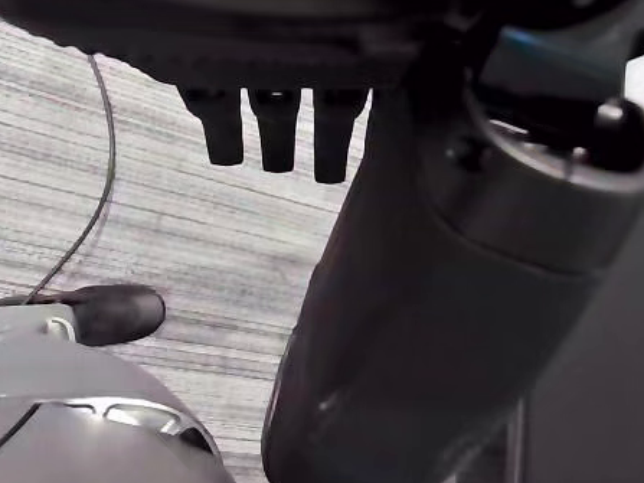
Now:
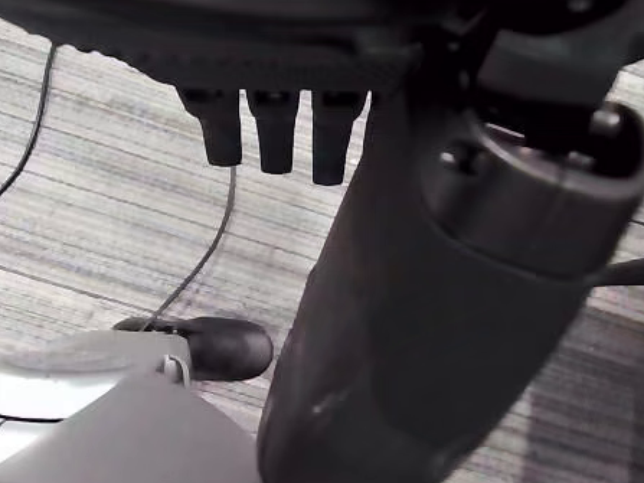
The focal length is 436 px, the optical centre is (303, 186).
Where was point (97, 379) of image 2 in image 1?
on the gripper
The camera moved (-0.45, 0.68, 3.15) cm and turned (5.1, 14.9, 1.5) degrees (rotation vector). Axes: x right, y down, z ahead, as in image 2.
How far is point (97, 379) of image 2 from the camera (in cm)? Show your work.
In image 1: it moves with the camera, so can't triangulate
Depth ≈ 5.9 cm
